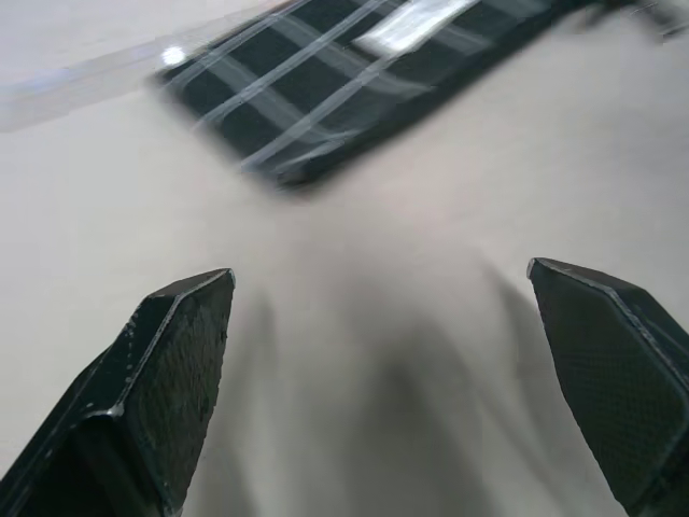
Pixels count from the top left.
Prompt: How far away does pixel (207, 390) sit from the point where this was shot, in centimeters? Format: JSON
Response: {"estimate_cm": 8.4}

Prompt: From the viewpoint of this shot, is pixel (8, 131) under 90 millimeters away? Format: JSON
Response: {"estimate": false}

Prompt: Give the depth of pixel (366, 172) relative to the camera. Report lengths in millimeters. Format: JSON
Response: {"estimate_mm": 153}

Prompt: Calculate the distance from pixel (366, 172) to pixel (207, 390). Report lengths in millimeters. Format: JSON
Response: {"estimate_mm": 96}

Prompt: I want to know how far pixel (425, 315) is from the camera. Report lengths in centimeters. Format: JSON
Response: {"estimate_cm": 11.8}

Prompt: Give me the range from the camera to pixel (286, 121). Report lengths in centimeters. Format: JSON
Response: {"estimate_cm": 17.0}

